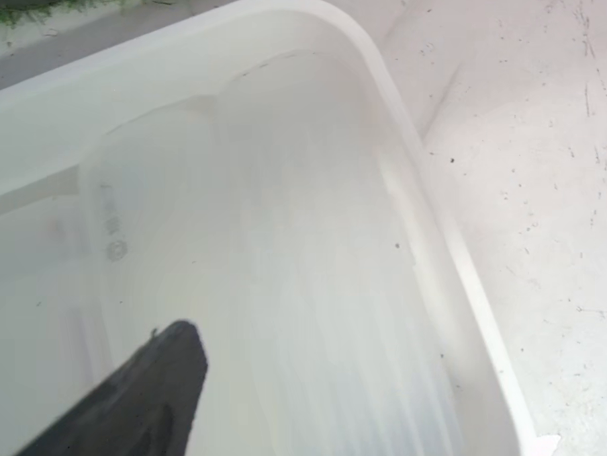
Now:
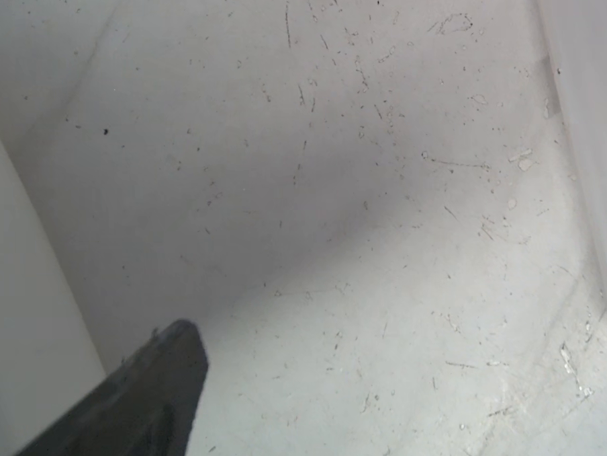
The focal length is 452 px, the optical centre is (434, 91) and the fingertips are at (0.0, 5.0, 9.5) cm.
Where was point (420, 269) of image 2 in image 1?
out of view
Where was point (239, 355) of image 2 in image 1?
[549, 352]
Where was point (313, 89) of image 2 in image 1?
[606, 153]
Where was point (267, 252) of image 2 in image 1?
[571, 275]
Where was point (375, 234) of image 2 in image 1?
out of view
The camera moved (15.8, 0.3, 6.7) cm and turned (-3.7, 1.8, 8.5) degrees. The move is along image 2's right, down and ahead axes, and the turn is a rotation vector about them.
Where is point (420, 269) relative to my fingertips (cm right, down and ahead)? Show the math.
In image 1: out of view, so can't triangulate
Depth ≈ 20.4 cm
Right of the camera ≈ -0.6 cm
Down from the camera ≈ 7.5 cm
Offset = (right, down, depth) - fingertips = (-0.6, 7.5, 20.4) - (0.0, 5.0, 9.5) = (-0.6, 2.5, 10.9) cm
If I closed now, would that point be between the fingertips? no
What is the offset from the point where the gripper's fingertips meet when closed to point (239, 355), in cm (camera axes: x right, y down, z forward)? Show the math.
In image 1: (549, 352)
Lens distortion: small
With the camera's turn undone = (549, 352) rotated by (3.7, -1.8, -8.5) degrees = (564, 295)
Shift in x = 564 - 239 = 325 px
Pixels from centre = 564 - 434 = 130 px
Depth = (focal length · move right - pixels from centre · move ahead) / shift = (452 · 15.8 - 130 · 6.7) / 325 = (7141.6 - 871) / 325 = 6270.6 / 325 = 19.3 cm
Right of the camera ≈ -8.3 cm
Down from the camera ≈ 10.6 cm
Offset = (right, down, depth) - fingertips = (-8.3, 10.6, 19.3) - (0.0, 5.0, 9.5) = (-8.3, 5.6, 9.8) cm
If I closed now, would that point be between the fingertips? no
